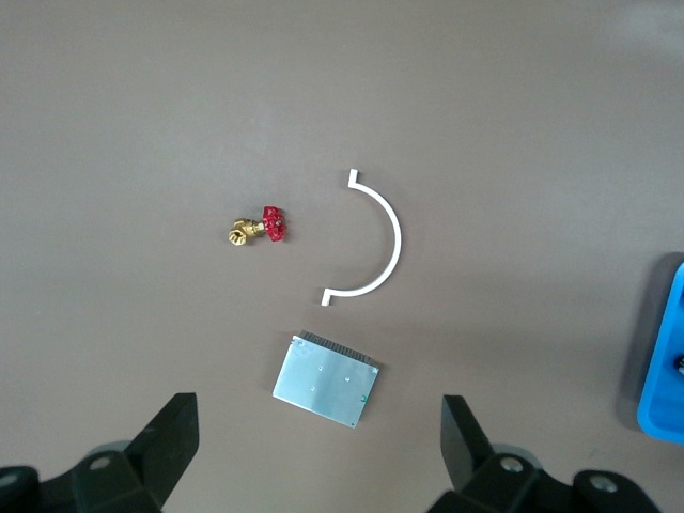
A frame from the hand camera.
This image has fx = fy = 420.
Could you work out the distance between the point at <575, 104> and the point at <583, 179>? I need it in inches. 4.0 in
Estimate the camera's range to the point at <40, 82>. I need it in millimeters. 612 mm
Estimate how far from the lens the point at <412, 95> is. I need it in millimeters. 574 mm
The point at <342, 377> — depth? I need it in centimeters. 58.9 cm
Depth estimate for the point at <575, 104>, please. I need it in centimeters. 55.8 cm
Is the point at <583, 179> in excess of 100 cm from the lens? nope
